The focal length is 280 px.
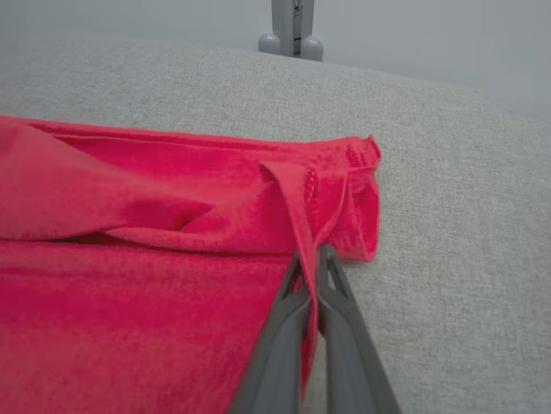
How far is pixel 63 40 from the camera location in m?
0.26

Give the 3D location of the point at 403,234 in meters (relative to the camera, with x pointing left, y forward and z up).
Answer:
(-0.071, 0.152, -0.015)

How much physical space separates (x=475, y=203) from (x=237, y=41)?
0.49m

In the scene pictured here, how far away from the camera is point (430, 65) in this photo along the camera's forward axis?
46.3cm

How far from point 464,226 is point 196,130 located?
6.96 inches

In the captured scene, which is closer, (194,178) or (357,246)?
(357,246)

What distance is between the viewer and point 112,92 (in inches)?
8.45

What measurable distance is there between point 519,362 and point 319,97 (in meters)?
0.21

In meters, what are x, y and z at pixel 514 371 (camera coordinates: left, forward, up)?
(-0.108, 0.115, -0.075)

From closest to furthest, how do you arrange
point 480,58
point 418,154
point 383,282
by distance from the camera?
point 383,282, point 418,154, point 480,58

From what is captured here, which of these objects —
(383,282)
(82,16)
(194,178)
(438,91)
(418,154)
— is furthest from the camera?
(82,16)

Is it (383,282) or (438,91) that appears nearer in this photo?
(383,282)

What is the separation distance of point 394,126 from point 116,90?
0.20 m

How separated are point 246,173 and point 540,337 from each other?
17.4cm

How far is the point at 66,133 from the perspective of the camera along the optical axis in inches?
6.72

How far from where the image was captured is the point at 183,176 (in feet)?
0.54

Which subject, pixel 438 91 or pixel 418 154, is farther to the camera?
pixel 438 91

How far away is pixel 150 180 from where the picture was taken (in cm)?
15.7

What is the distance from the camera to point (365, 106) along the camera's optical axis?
0.22m

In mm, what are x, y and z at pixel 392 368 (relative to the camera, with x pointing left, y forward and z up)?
(-50, 116, -69)

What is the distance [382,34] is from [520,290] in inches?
17.82

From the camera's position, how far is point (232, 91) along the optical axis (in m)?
0.22

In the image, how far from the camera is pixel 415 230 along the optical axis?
15.3 cm
